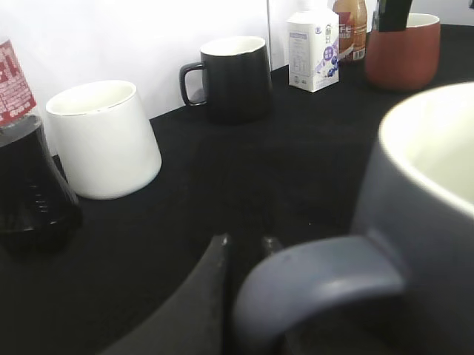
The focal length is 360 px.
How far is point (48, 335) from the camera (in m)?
0.218
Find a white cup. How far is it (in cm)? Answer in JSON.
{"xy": [104, 140], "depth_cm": 31.0}
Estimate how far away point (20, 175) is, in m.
0.247
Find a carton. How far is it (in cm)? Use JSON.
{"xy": [313, 50], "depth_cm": 47.5}
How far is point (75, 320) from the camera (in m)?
0.225
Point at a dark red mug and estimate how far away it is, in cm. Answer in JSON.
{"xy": [404, 48], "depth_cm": 43.9}
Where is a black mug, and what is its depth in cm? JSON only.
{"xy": [233, 78], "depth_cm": 41.9}
